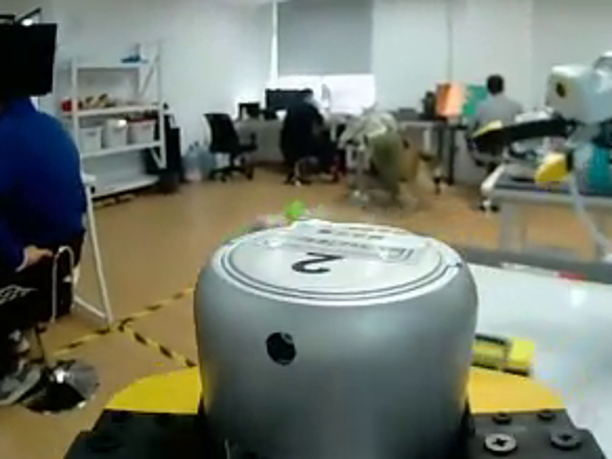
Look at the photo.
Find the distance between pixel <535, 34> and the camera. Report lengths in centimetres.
approx. 412.5cm
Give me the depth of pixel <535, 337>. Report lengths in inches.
approx. 19.9in
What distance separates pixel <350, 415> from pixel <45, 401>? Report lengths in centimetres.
approx. 179.0cm
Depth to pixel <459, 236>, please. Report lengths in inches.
approx. 129.2in
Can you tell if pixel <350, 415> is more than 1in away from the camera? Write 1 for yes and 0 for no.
1
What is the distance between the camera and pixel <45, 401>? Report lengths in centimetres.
approx. 140.2cm
